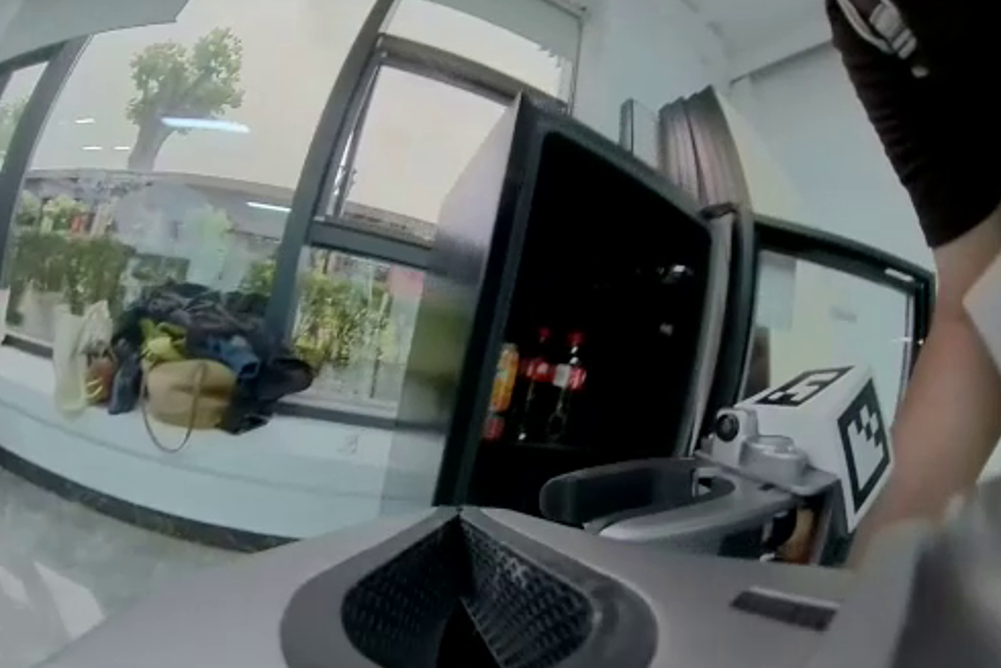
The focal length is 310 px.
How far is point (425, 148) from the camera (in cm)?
108.5
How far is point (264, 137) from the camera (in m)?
0.897
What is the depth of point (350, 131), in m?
0.927
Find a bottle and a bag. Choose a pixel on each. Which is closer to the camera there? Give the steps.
Bottle: at (534, 368), depth ~ 53.2 cm
Bag: at (191, 393), depth ~ 67.7 cm
Comparison: 53.2 < 67.7
Answer: bottle
